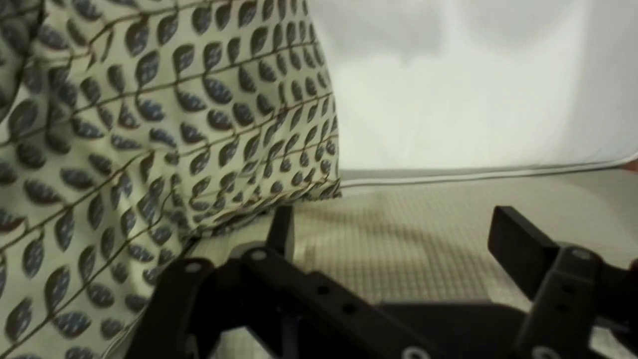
Which is closer to where the photo was taken from, the surface at (94, 228) or the surface at (501, 107)?

The surface at (94, 228)

How far off is the surface at (286, 168) from whoever took this picture?

32 cm

As seen in the photo, which lies farther from the camera: the surface at (282, 37) or the surface at (384, 26)?

The surface at (384, 26)

